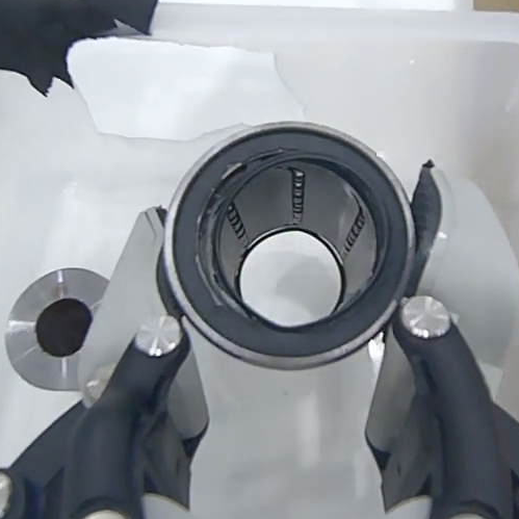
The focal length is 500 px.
the linear bearing width (centimeters): 5
further back: the linear bearing or the bin: bin
